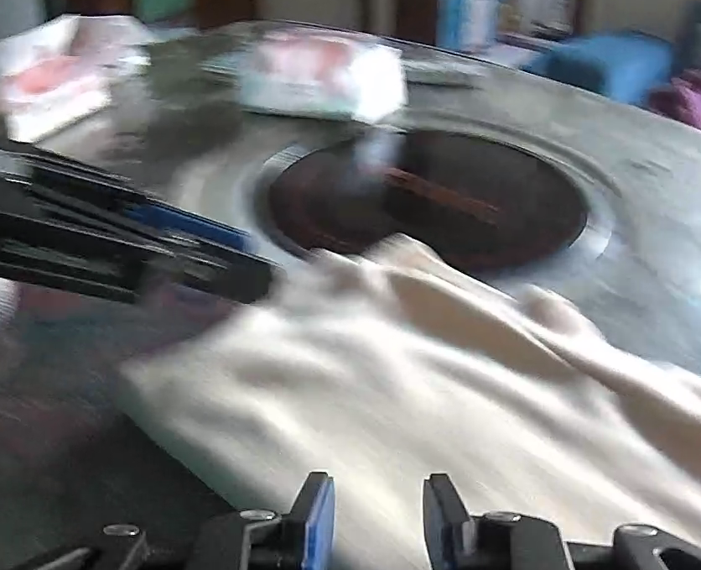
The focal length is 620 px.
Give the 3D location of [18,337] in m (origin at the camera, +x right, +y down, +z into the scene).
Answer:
(-0.177, 0.024, 0.297)

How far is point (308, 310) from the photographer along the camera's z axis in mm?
282

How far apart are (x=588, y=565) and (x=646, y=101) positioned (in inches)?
65.12

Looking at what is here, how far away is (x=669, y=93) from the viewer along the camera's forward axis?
1415mm

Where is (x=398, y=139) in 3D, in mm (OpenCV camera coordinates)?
(40, -122, 513)

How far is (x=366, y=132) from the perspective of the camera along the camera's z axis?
0.526 metres

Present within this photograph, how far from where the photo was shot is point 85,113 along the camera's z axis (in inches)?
22.88

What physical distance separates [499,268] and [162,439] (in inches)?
8.35

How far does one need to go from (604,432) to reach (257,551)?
0.170 metres

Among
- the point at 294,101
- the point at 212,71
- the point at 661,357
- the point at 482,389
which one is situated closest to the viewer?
the point at 482,389

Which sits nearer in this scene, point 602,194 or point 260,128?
point 602,194

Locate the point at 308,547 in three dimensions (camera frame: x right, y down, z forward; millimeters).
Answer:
(-7, 42, 94)

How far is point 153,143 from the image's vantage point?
1.685ft

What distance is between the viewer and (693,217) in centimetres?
41.1

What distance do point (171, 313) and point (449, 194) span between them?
0.701 ft

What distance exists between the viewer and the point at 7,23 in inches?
144.49

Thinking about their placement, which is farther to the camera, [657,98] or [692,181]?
[657,98]

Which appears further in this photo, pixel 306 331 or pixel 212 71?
pixel 212 71

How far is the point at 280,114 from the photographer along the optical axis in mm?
553

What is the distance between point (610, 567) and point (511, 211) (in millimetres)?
350

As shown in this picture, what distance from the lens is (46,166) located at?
0.233m

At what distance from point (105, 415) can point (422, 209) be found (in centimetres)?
24.6

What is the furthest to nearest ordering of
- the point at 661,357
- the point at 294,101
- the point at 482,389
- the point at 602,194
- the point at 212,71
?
the point at 212,71
the point at 294,101
the point at 602,194
the point at 661,357
the point at 482,389
